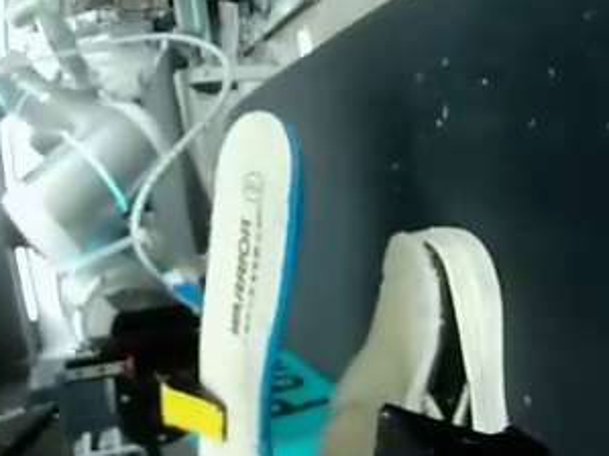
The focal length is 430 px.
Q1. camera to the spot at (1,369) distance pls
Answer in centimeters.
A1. 441.0 cm, roughly.

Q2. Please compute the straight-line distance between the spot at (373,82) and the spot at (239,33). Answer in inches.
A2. 93.8 in or so.

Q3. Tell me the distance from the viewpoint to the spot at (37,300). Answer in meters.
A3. About 4.761 m.

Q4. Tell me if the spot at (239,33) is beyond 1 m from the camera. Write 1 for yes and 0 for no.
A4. 1

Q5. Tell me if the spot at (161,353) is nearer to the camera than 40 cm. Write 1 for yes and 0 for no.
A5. 1

